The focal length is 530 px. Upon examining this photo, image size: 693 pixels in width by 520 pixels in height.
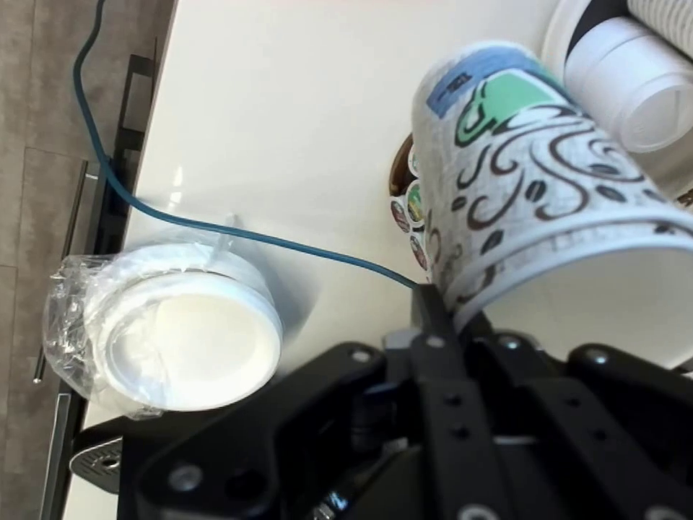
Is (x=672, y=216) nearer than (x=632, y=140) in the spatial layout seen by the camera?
Yes

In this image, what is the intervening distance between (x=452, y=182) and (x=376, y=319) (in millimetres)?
643

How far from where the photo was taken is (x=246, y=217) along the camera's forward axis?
0.621 meters

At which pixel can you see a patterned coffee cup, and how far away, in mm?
(527, 166), 150 mm

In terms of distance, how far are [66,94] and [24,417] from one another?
5.232ft

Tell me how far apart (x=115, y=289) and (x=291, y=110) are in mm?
278

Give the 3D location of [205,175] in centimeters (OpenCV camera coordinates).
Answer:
(-15.3, -9.2, 57.2)

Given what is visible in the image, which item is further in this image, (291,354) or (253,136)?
(291,354)

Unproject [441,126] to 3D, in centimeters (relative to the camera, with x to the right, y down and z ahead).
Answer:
(3.4, -4.7, 18.8)

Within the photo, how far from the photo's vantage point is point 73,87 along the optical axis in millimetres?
1406

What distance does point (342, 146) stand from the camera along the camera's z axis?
58.1 cm

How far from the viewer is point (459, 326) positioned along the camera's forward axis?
0.467ft

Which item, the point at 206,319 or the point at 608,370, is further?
the point at 206,319

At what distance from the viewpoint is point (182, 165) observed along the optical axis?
0.558m

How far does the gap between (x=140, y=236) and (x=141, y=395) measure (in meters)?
0.220

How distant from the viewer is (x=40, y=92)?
4.579ft

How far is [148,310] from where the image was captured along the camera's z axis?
611 millimetres

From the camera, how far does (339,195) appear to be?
0.626 meters
